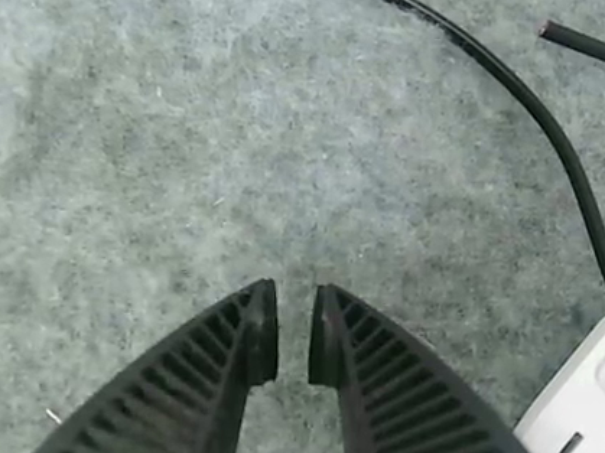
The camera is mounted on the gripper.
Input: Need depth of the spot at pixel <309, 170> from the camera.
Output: Around 170 mm
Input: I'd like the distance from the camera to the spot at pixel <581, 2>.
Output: Around 192 mm
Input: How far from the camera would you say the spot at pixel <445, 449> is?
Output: Around 89 mm
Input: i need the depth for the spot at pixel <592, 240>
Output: Around 177 mm
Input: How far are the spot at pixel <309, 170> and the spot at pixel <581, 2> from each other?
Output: Around 101 mm
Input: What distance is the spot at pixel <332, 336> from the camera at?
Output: Around 120 mm
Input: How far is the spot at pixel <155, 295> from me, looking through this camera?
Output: Around 159 mm
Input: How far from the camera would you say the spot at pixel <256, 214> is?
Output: Around 166 mm
